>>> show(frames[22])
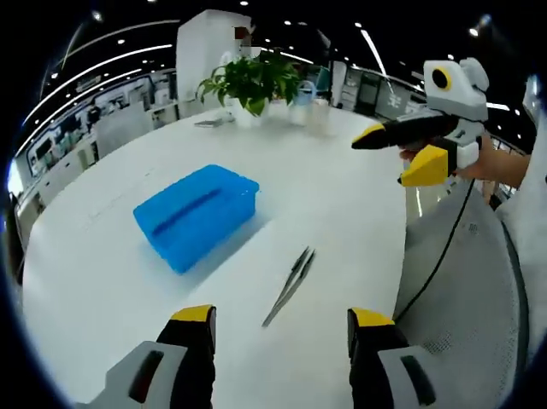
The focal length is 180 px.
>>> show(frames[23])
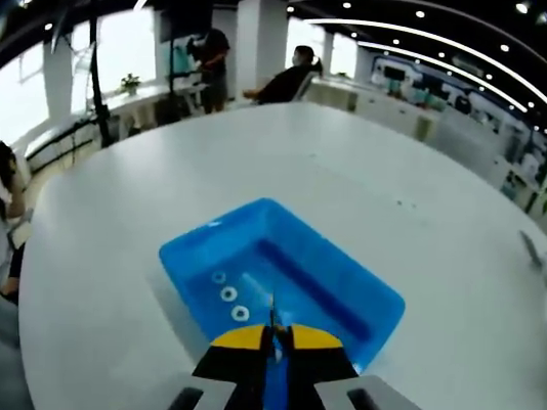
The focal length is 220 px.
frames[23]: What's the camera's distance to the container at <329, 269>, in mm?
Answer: Approximately 179mm.
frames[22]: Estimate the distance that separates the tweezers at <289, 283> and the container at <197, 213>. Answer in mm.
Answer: It comes to 185mm.
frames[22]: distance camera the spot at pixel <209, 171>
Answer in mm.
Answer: The depth is 295mm.
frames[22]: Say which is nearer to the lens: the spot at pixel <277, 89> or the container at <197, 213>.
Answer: Closer: the container at <197, 213>
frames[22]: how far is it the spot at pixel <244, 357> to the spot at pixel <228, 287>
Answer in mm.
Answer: Best guess: 88mm.
